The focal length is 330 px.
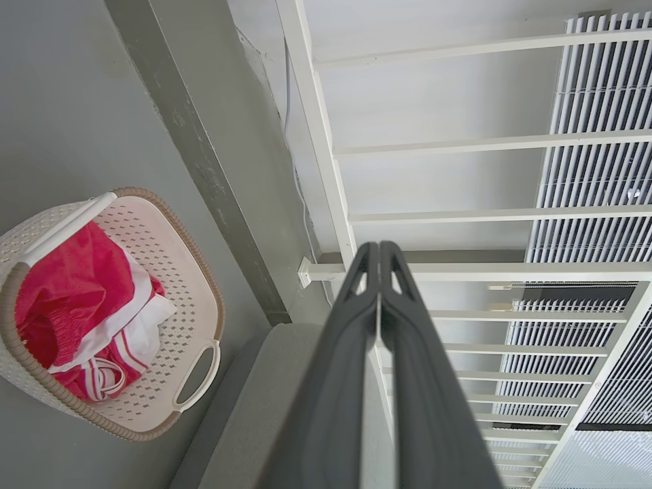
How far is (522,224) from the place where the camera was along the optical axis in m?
1.005

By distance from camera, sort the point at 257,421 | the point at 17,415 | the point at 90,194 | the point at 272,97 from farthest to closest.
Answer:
the point at 272,97, the point at 257,421, the point at 90,194, the point at 17,415

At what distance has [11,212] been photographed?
0.413m

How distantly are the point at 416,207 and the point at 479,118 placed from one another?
34.5 centimetres

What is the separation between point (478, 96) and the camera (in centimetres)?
81.6

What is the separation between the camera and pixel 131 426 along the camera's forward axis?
42.8 centimetres

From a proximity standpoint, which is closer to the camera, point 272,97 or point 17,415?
point 17,415

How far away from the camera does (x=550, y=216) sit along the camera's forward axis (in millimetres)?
713

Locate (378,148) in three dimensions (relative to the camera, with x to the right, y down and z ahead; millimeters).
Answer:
(120, -220, 732)

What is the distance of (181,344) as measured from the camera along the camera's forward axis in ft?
1.787

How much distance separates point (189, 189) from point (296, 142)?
42.4cm

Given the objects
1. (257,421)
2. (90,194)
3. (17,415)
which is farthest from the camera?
(257,421)

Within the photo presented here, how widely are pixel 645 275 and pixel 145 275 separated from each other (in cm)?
111.0

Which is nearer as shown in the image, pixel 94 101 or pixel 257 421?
pixel 94 101

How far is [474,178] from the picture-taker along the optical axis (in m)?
0.974

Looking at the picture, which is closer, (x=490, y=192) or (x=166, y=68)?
(x=166, y=68)

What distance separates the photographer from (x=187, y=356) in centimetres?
53.0

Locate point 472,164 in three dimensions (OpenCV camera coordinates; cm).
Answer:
(44.3, -24.6, 94.4)

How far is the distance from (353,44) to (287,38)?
26.6 cm

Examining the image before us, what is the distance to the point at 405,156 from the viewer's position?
38.54 inches

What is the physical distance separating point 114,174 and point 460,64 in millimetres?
786

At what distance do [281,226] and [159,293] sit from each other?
1.364 feet

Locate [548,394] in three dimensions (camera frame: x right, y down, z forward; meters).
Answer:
(0.858, 0.584, 1.180)
